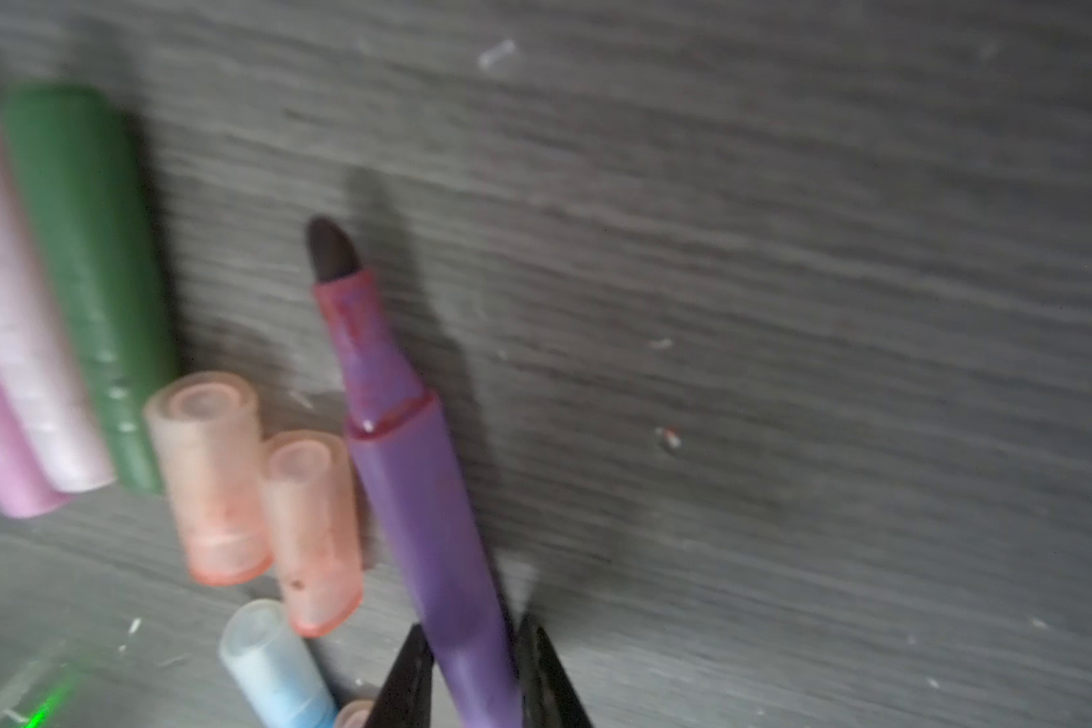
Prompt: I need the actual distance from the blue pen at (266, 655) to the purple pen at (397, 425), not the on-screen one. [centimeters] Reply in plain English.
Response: The actual distance between the blue pen at (266, 655) and the purple pen at (397, 425) is close to 7 centimetres.

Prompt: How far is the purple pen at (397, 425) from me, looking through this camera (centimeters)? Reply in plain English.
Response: In camera coordinates, the purple pen at (397, 425) has a depth of 6 centimetres.

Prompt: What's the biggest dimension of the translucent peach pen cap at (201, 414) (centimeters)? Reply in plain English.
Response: The physical length of the translucent peach pen cap at (201, 414) comes to roughly 4 centimetres.

